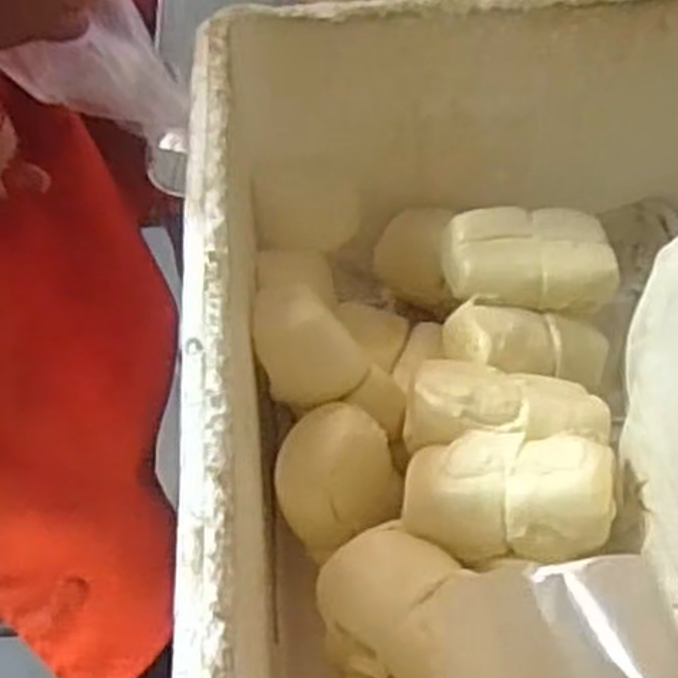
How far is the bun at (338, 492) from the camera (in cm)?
54.2
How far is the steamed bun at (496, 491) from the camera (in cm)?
50.4
